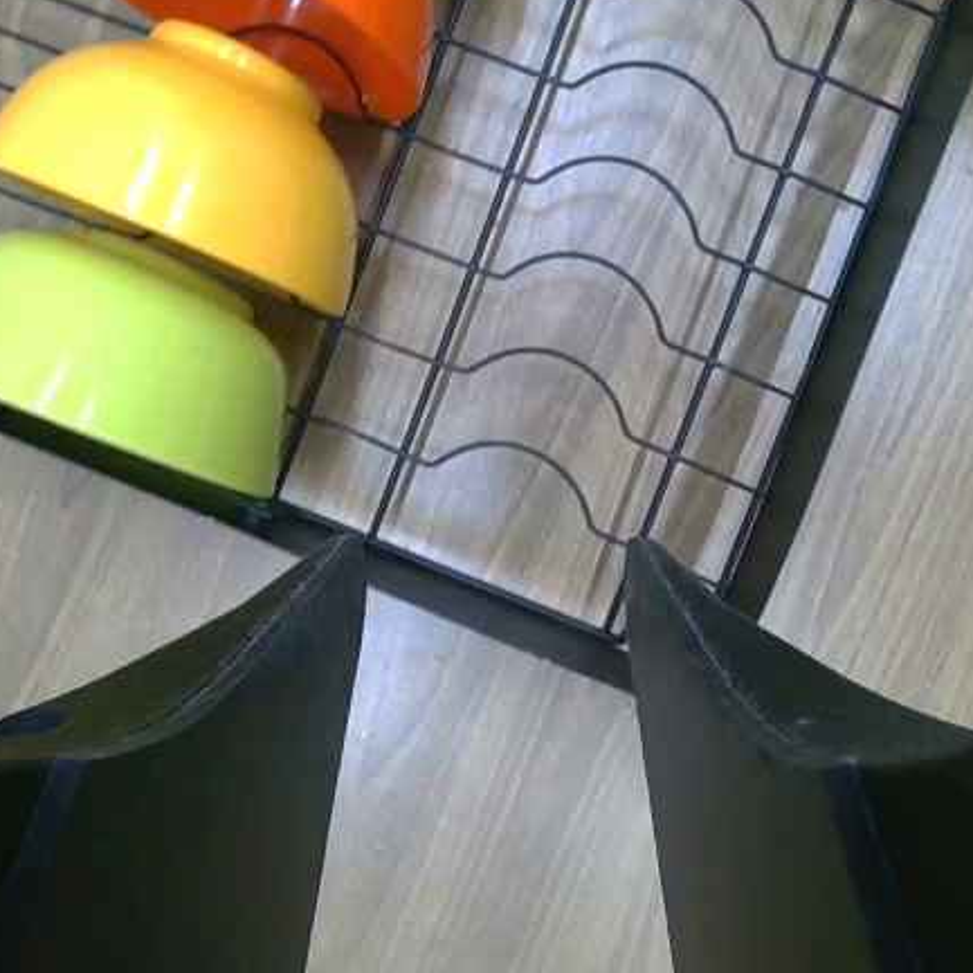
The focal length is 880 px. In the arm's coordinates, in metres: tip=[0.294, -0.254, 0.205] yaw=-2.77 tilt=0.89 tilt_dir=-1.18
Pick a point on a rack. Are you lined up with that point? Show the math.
Rack: pixel (704, 234)
Going straight down, the gripper lands at: (527, 502)
Error right in the picture ~ 0.067 m
Error up in the picture ~ 0.100 m
Picture right, in the arm's axes = (cos(yaw), sin(yaw)) = (cos(-2.77), sin(-2.77)) = (-0.932, -0.363)
Picture up, in the arm's axes = (-sin(yaw), cos(yaw)) = (0.363, -0.932)
Move = error right * picture right + error up * picture up = 0.067 * (-0.932, -0.363) + 0.100 * (0.363, -0.932) = (-0.026, -0.118) m
New position = tip + move = (0.294, -0.254) + (-0.026, -0.118) = (0.268, -0.372) m
Length of the move = sqrt((-0.026)**2 + (-0.118)**2) = 0.121 m
Lined up (within 0.02 m)? 0.121 >= 0.02, so no
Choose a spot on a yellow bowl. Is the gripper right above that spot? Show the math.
Yellow bowl: pixel (176, 156)
Going straight down, the gripper lands at: (527, 502)
Error right in the picture ~ -0.086 m
Error up in the picture ~ 0.094 m
Picture right, in the arm's axes = (cos(yaw), sin(yaw)) = (cos(-2.77), sin(-2.77)) = (-0.932, -0.363)
Picture up, in the arm's axes = (-sin(yaw), cos(yaw)) = (0.363, -0.932)
Move = error right * picture right + error up * picture up = -0.086 * (-0.932, -0.363) + 0.094 * (0.363, -0.932) = (0.114, -0.056) m
New position = tip + move = (0.294, -0.254) + (0.114, -0.056) = (0.408, -0.310) m
Length of the move = sqrt(0.114**2 + (-0.056)**2) = 0.127 m
Lined up (within 0.02 m)? 0.127 >= 0.02, so no
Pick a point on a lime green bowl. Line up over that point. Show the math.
Lime green bowl: pixel (97, 347)
Going straight down, the gripper lands at: (527, 502)
Error right in the picture ~ -0.103 m
Error up in the picture ~ 0.044 m
Picture right, in the arm's axes = (cos(yaw), sin(yaw)) = (cos(-2.77), sin(-2.77)) = (-0.932, -0.363)
Picture up, in the arm's axes = (-sin(yaw), cos(yaw)) = (0.363, -0.932)
Move = error right * picture right + error up * picture up = -0.103 * (-0.932, -0.363) + 0.044 * (0.363, -0.932) = (0.112, -0.004) m
New position = tip + move = (0.294, -0.254) + (0.112, -0.004) = (0.406, -0.258) m
Length of the move = sqrt(0.112**2 + (-0.004)**2) = 0.112 m
Lined up before moving (within 0.02 m)? 0.112 >= 0.02, so no
